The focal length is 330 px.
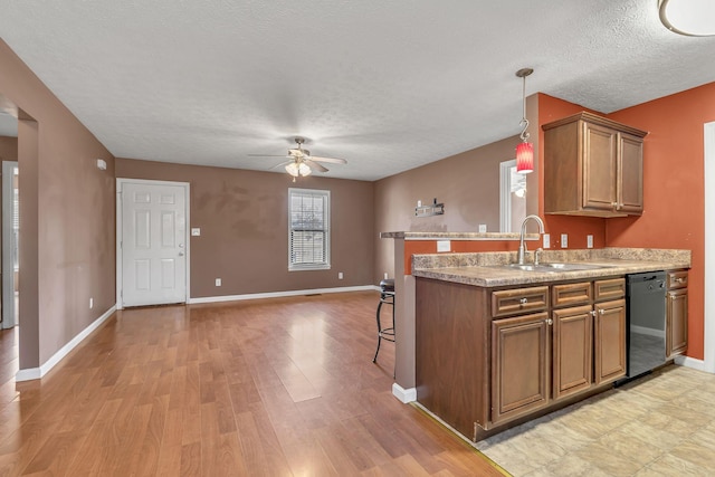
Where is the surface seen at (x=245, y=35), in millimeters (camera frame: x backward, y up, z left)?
(-2117, 1314, 725)

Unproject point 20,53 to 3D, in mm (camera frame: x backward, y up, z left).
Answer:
(-2295, 1299, 2359)

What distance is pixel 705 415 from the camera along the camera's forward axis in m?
2.08

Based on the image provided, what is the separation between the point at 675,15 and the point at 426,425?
2818 mm

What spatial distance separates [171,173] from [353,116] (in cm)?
367

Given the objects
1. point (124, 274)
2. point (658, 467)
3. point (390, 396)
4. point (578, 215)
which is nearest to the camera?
point (658, 467)

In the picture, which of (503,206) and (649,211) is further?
(503,206)

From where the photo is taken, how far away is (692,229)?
9.32 feet

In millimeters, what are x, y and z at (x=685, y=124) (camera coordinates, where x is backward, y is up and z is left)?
(-2883, 1003, -2885)

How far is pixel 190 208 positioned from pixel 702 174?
6469 mm

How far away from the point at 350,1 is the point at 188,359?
3.18 meters

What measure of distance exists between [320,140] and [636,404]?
4006 millimetres

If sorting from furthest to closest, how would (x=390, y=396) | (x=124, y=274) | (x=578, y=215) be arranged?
1. (x=124, y=274)
2. (x=578, y=215)
3. (x=390, y=396)

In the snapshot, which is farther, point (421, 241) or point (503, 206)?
point (503, 206)

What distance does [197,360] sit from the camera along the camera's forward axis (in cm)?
307

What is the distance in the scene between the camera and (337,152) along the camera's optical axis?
4965 millimetres

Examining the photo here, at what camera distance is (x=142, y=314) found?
4895 mm

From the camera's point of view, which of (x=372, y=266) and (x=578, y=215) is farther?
(x=372, y=266)

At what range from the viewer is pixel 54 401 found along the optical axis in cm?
228

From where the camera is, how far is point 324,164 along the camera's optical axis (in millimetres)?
5688

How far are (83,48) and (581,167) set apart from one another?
3835 mm

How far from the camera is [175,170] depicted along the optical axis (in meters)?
5.55

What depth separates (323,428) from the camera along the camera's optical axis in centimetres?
196
